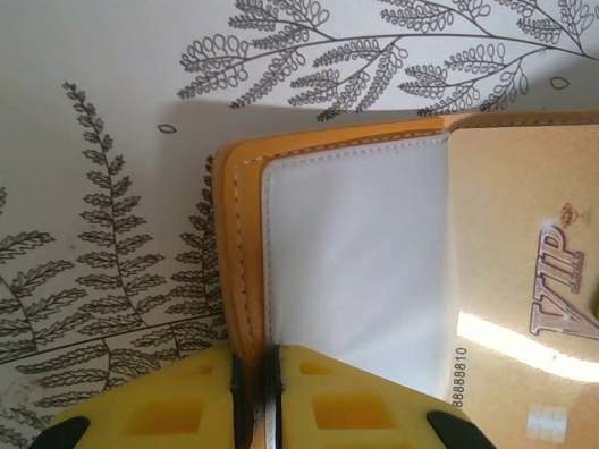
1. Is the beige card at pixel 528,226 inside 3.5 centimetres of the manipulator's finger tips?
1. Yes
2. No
2
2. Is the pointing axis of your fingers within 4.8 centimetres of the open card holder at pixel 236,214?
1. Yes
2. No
1
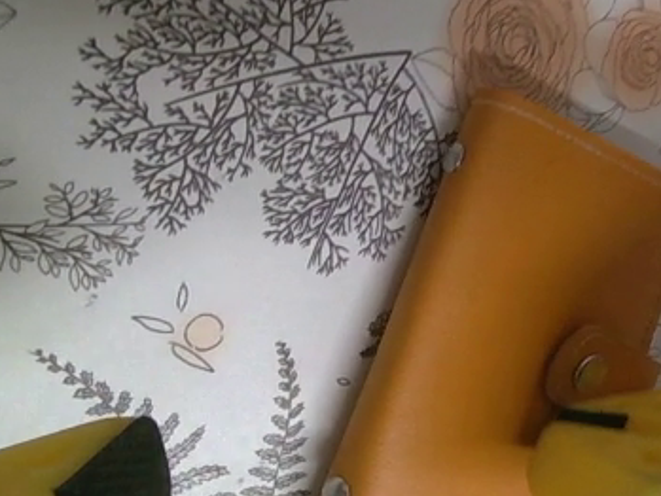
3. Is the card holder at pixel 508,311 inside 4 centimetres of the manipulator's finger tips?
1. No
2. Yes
1
